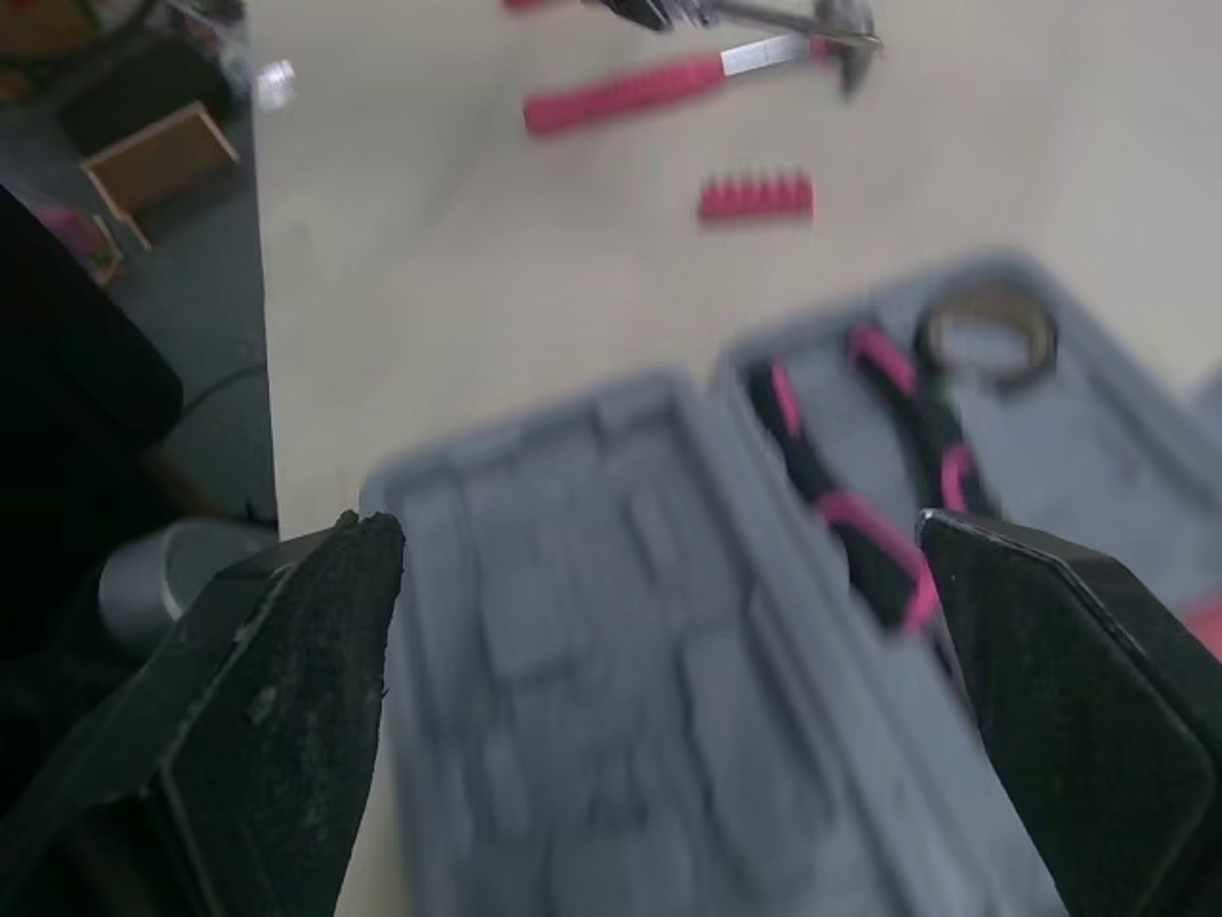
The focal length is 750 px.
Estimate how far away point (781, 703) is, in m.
0.198
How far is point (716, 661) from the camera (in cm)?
20.7
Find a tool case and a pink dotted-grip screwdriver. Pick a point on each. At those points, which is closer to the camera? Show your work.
Tool case: at (652, 707), depth ≈ 20.4 cm
Pink dotted-grip screwdriver: at (663, 85), depth ≈ 36.7 cm
Depths: 20.4 < 36.7
Closer: tool case
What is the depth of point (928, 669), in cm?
19.8
